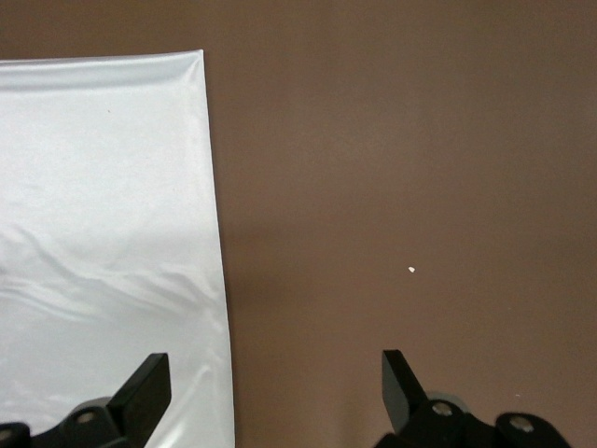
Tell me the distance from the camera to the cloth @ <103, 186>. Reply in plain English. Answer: From where the picture was taken, the cloth @ <103, 186> is about 55.5 centimeters away.
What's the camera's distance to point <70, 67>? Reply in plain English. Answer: The picture puts point <70, 67> at a depth of 53.2 centimeters.
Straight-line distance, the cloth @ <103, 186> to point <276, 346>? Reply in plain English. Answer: The distance of the cloth @ <103, 186> from point <276, 346> is about 37.4 centimeters.
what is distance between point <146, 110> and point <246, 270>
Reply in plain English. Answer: The estimated distance from point <246, 270> to point <146, 110> is 28.8 centimeters.
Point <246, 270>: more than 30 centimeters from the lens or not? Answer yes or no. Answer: yes
